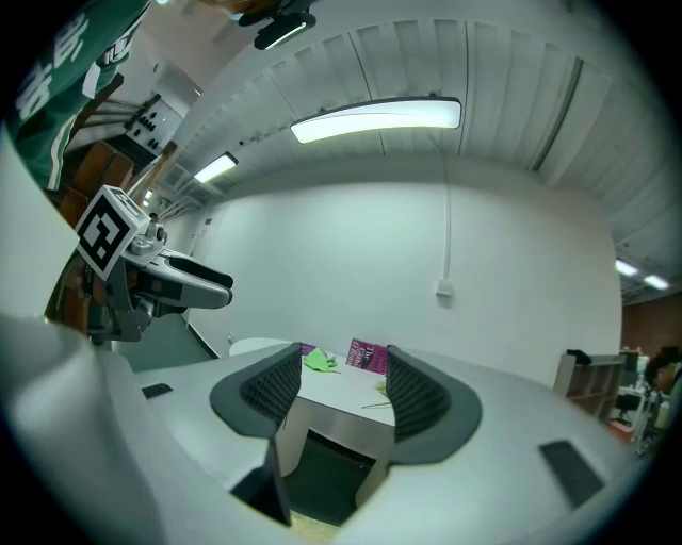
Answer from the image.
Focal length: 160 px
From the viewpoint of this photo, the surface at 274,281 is 136.1 cm away.
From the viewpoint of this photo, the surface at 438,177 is 109.8 cm away.
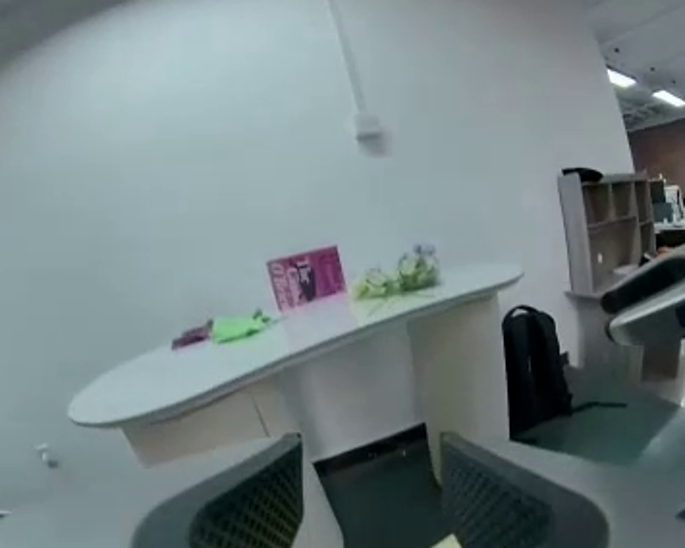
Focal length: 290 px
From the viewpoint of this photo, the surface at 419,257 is 75.1 cm away.
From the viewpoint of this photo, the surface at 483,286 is 61.6 cm away.
